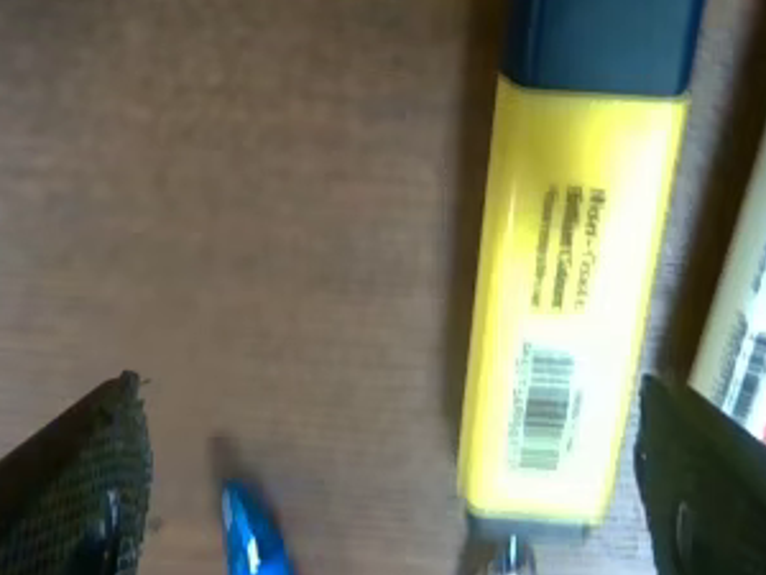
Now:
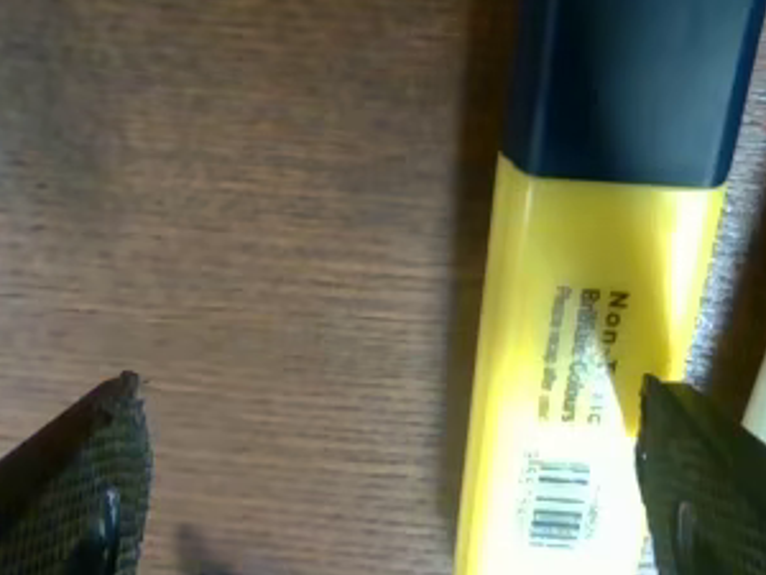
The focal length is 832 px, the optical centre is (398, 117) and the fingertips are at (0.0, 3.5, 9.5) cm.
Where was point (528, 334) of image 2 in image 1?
[522, 229]
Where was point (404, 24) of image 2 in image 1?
out of view
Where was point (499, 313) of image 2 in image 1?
[497, 213]
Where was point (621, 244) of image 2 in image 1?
[601, 149]
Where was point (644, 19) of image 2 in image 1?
out of view
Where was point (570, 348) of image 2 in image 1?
[558, 241]
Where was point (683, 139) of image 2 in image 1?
[650, 58]
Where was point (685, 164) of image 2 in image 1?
[653, 80]
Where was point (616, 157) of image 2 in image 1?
[596, 73]
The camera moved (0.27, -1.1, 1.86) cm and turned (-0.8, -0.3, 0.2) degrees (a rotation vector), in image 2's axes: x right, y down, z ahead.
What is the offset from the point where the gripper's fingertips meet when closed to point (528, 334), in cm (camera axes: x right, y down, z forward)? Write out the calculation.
In image 1: (522, 229)
Lens distortion: small
Without the rotation = (522, 229) rotated by (0.8, 0.3, -0.2) degrees = (527, 217)
Shift in y = 217 − 334 = -117 px
Pixels from centre = 217 − 117 = 100 px
Depth = (focal length × move down − pixels from centre × move ahead) ÷ shift = (832 × (-1.1) − 100 × 1.86) ÷ (-117) = (-915.2 − 186) ÷ (-117) = -1101.2 ÷ (-117) = 9.4 cm
Right of the camera = (x − centre x) × depth ÷ focal length = (528 − 398) × 9.4 ÷ 832 = 1.5 cm
Down from the camera = (y − centre y) × depth ÷ focal length = (334 − 117) × 9.4 ÷ 832 = 2.5 cm
Offset = (right, down, depth) − fingertips = (1.5, 2.5, 9.4) − (0.0, 3.5, 9.5) = (1.5, -1.0, -0.1) cm
Between the fingers? yes
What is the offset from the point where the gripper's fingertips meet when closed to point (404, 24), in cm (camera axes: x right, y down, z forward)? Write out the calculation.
In image 1: out of view, so can't triangulate
Depth ≈ 10.0 cm
Right of the camera = (x − centre x) × depth ÷ focal length = (404 − 398) × 10.0 ÷ 832 = 0.1 cm
Down from the camera = (y − centre y) × depth ÷ focal length = (24 − 117) × 10.0 ÷ 832 = -1.1 cm
Offset = (right, down, depth) − fingertips = (0.1, -1.1, 10.0) − (0.0, 3.5, 9.5) = (0.1, -4.6, 0.5) cm
Between the fingers? no
